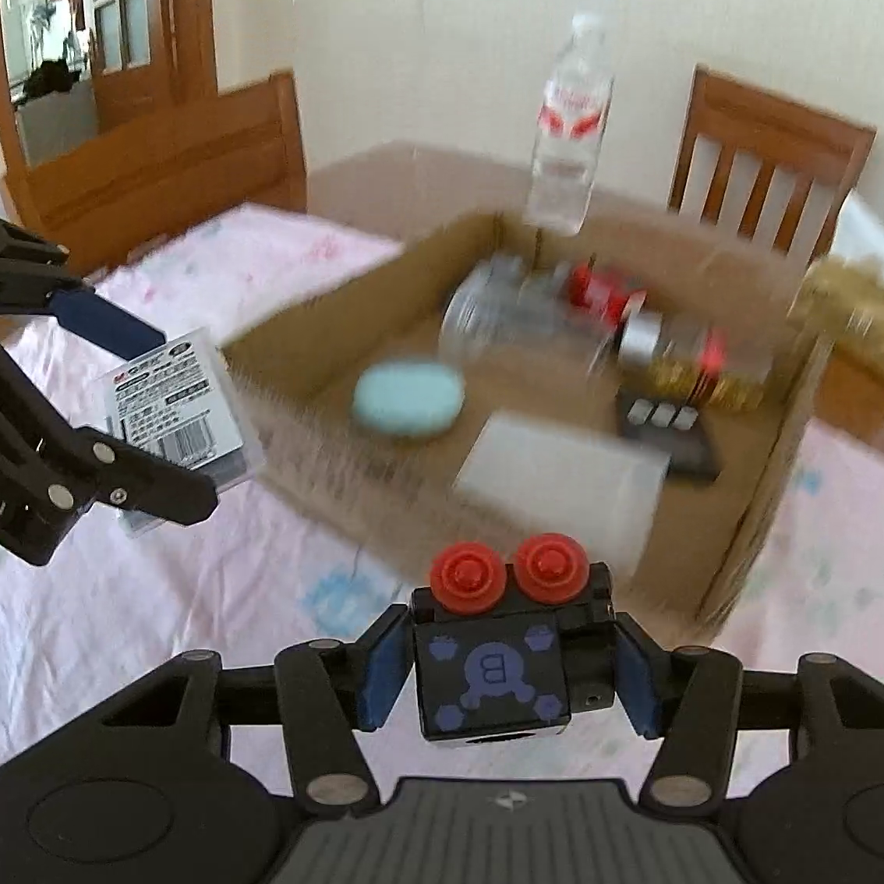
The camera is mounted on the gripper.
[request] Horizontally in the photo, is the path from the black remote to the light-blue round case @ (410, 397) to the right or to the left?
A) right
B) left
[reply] B)
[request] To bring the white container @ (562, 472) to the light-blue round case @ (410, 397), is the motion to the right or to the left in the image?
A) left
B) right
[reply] A)
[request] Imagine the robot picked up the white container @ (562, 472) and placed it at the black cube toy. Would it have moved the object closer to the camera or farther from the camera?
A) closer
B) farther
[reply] A)
